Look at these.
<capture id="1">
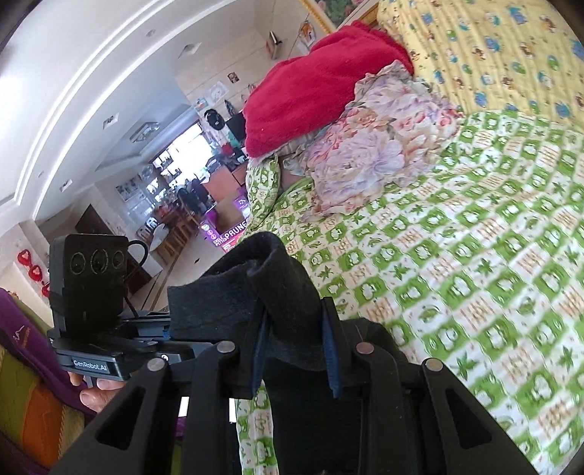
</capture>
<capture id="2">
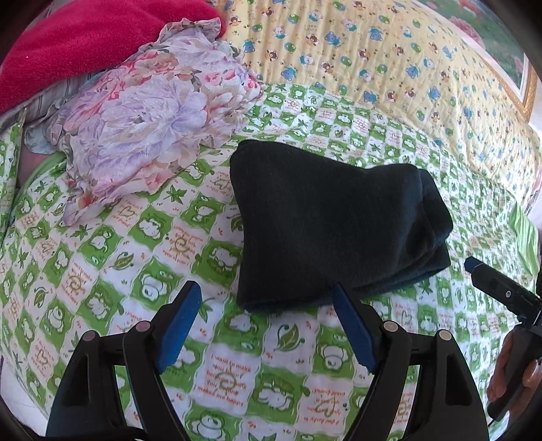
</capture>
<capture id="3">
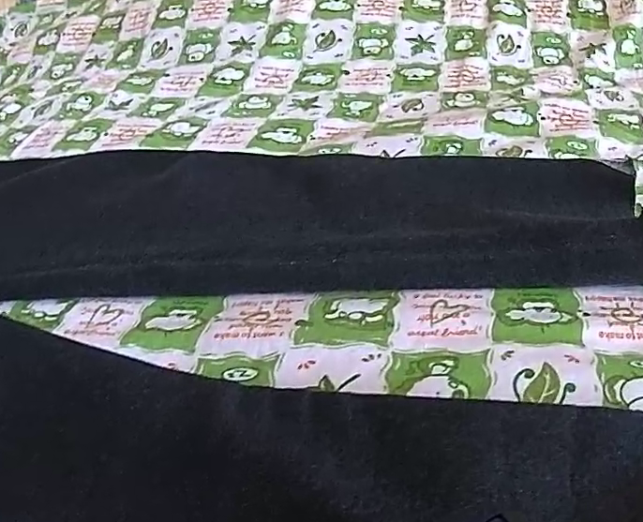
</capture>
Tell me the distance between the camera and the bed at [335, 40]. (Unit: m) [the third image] approximately 0.50m
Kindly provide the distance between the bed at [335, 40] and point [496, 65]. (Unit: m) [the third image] approximately 0.14m
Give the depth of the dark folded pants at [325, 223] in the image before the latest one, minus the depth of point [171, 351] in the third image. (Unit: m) -0.10m
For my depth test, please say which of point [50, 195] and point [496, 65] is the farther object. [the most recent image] point [496, 65]
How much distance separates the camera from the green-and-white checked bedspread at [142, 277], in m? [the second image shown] approximately 0.16m
